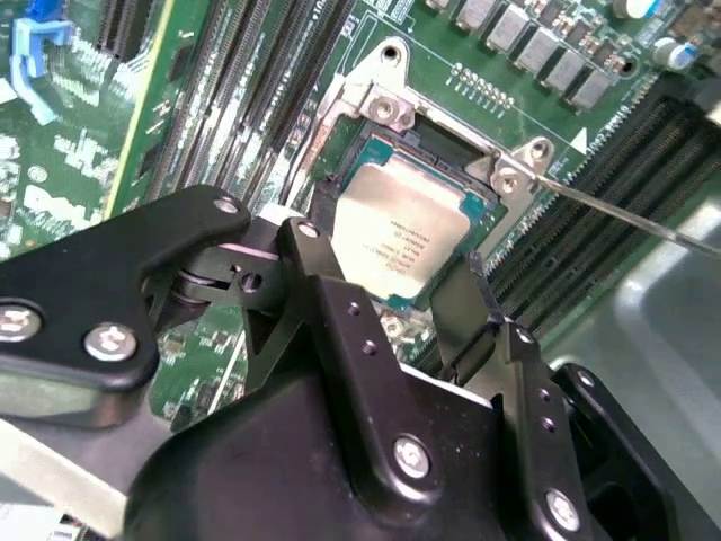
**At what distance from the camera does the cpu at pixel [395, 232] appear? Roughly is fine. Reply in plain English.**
From the lens, the cpu at pixel [395, 232] is about 15 centimetres away.

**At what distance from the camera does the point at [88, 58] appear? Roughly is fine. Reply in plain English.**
From the lens, the point at [88, 58] is about 13 centimetres away.

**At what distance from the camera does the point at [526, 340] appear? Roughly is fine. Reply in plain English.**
From the lens, the point at [526, 340] is about 11 centimetres away.

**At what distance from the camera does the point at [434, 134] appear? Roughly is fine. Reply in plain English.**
From the lens, the point at [434, 134] is about 14 centimetres away.

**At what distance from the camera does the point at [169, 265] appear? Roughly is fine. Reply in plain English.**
From the lens, the point at [169, 265] is about 8 centimetres away.

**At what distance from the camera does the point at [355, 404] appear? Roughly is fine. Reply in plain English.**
From the lens, the point at [355, 404] is about 7 centimetres away.

